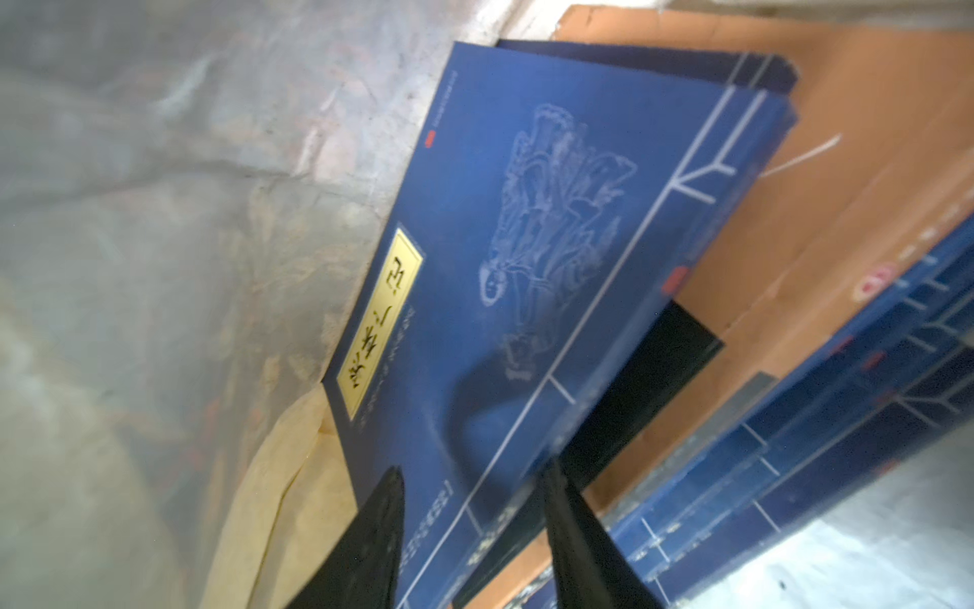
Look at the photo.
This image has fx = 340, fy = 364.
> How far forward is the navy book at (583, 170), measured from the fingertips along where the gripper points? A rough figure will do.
0.04 m.
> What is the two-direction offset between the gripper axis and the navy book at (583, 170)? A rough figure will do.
Right 0.03 m, up 0.08 m.
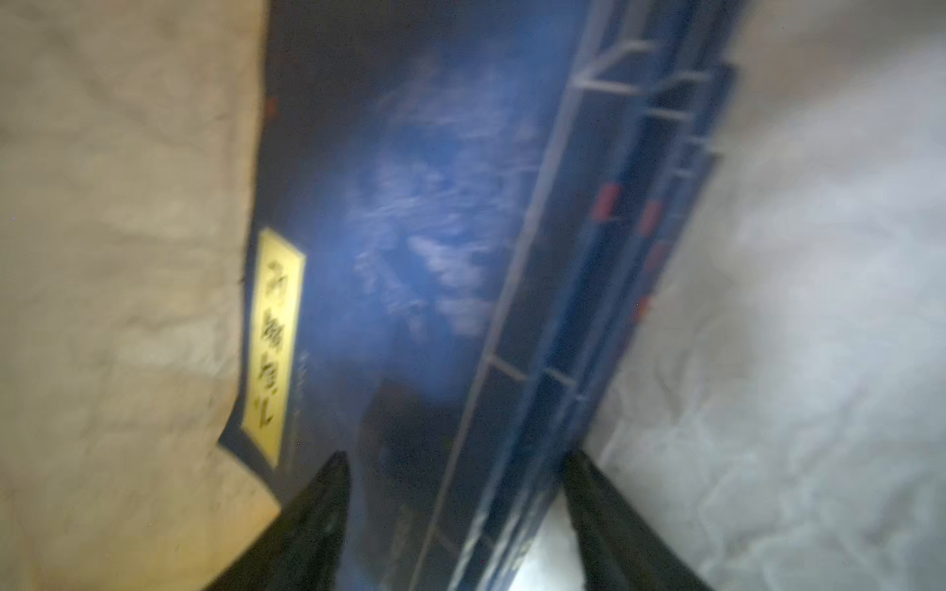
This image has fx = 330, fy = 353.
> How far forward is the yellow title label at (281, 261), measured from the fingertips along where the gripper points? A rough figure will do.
0.06 m.
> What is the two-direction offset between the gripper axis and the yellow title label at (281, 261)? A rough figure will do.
Left 0.07 m, up 0.04 m.
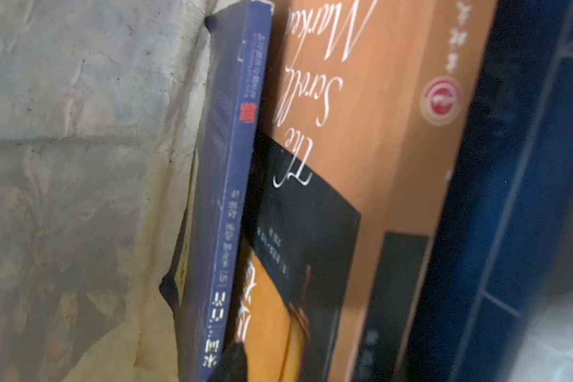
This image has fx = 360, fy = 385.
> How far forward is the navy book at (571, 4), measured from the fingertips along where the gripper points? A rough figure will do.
0.01 m.
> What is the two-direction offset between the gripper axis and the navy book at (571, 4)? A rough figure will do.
Right 0.05 m, up 0.08 m.
